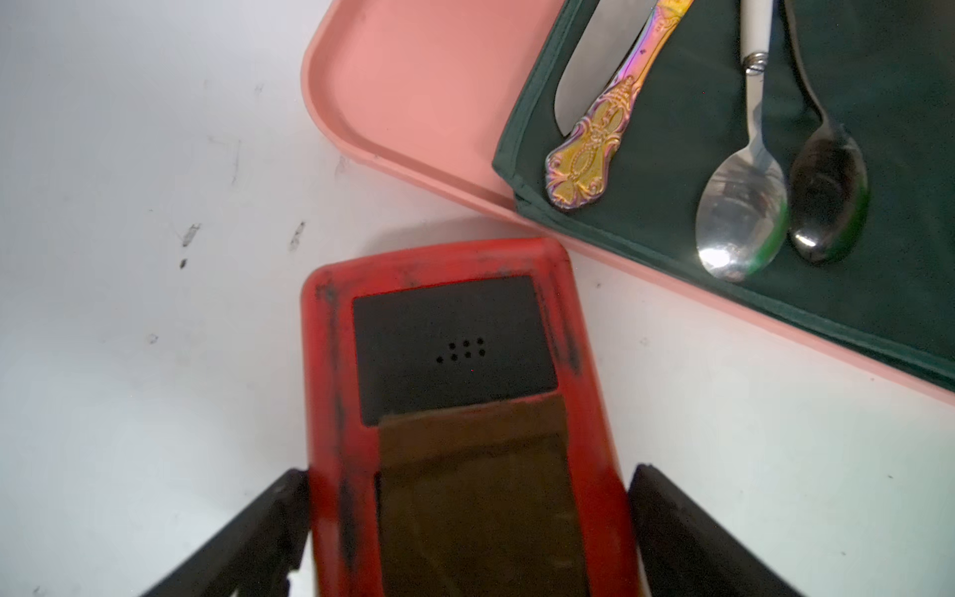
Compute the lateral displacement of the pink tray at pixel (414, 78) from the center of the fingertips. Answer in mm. Should be 25 millimeters left.
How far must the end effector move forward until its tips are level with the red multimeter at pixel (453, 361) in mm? Approx. 10 millimeters.
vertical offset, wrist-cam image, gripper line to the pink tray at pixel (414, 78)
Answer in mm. Moving 100 millimeters up aligns it.
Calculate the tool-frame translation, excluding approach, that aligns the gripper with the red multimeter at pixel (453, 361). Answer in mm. To center the red multimeter at pixel (453, 361) on the tool axis, the gripper moves 5 millimeters left and 32 millimeters up.
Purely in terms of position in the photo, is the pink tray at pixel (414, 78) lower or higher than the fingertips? In the photo, the pink tray at pixel (414, 78) appears higher than the fingertips.
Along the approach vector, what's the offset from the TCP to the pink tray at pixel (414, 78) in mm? 106 millimeters in the pointing direction.
